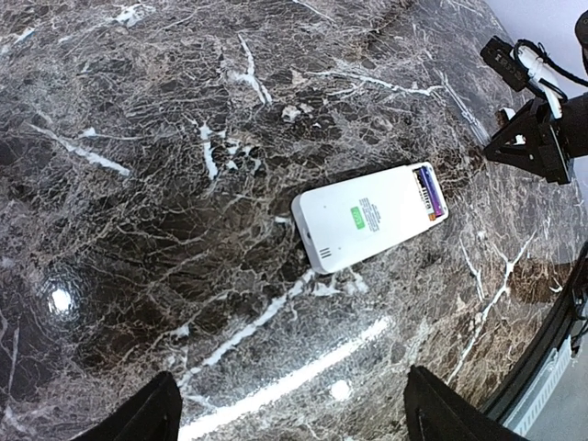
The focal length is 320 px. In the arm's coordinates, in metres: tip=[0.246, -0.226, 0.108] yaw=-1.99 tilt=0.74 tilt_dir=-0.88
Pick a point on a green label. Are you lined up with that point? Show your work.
Green label: pixel (356, 213)
Going straight down, the gripper lands at: (232, 344)
Offset right in the picture ≈ 0.078 m
Offset up in the picture ≈ 0.083 m
Picture right, in the arm's axes = (cos(yaw), sin(yaw)) = (cos(-1.99), sin(-1.99)) = (-0.407, -0.913)
Picture up, in the arm's axes = (-sin(yaw), cos(yaw)) = (0.913, -0.407)
Move = offset right · picture right + offset up · picture up = 0.078 · (-0.407, -0.913) + 0.083 · (0.913, -0.407) = (0.044, -0.105) m
Goal = tip + move = (0.246, -0.226) + (0.044, -0.105) = (0.290, -0.331) m
Distance to move = √(0.044² + (-0.105)²) = 0.114 m
Lined up (within 0.02 m)? 0.114 ≥ 0.02, so no
